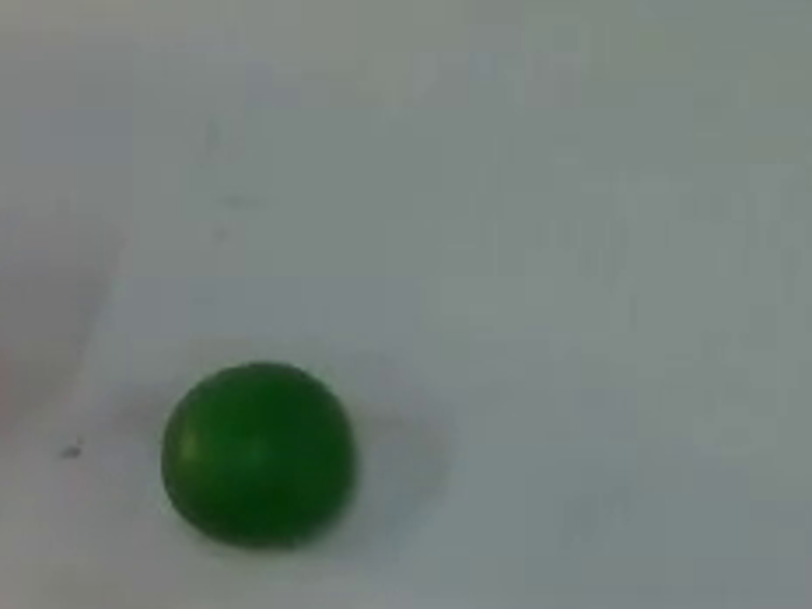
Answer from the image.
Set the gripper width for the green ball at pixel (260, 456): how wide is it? Approx. 4.3 cm.
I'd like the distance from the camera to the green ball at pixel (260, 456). Approx. 47.5 cm.
